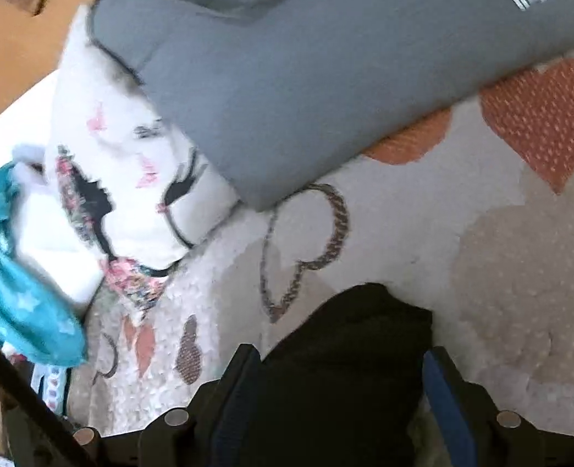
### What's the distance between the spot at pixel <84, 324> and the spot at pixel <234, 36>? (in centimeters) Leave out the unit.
70.6

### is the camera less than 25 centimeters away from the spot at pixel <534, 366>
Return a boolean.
true

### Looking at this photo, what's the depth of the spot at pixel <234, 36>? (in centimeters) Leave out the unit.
22.8

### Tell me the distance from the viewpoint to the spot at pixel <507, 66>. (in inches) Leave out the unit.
6.3

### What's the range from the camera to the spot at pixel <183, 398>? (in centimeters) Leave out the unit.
33.5

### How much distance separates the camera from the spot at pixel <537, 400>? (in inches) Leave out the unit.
3.7

